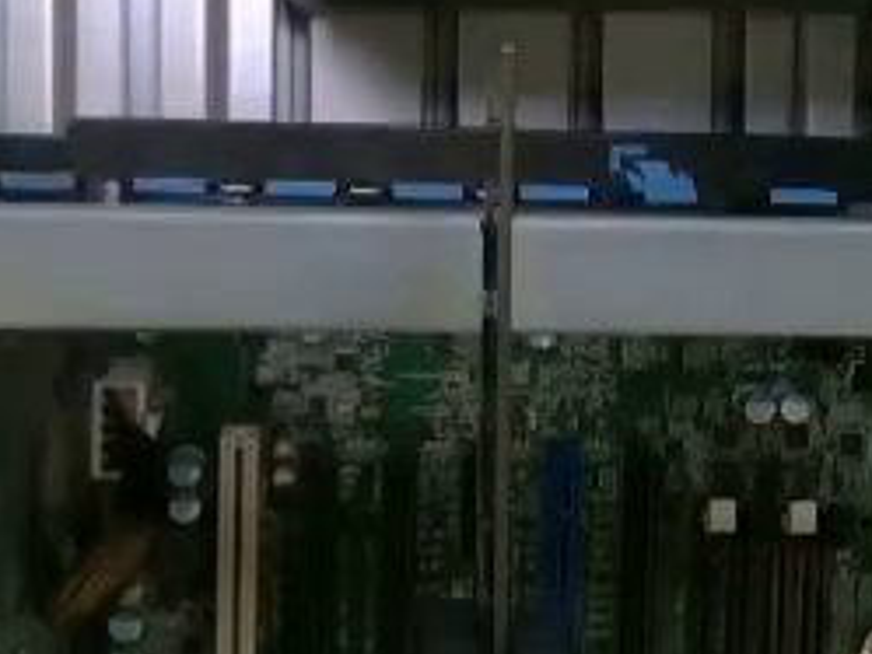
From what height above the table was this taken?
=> around 36.5 centimetres
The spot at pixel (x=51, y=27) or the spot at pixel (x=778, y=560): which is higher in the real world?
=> the spot at pixel (x=778, y=560)
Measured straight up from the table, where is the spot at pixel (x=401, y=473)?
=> around 1.7 centimetres
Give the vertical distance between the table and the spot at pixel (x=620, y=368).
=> around 1.7 centimetres
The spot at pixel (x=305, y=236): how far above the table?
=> around 16.9 centimetres
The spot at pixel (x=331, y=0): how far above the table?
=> around 0.0 centimetres
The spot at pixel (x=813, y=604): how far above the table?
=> around 2.2 centimetres
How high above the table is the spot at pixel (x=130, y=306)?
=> around 16.8 centimetres
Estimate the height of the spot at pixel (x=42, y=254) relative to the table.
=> around 16.8 centimetres
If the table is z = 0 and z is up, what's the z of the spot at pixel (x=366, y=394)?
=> around 1.6 centimetres
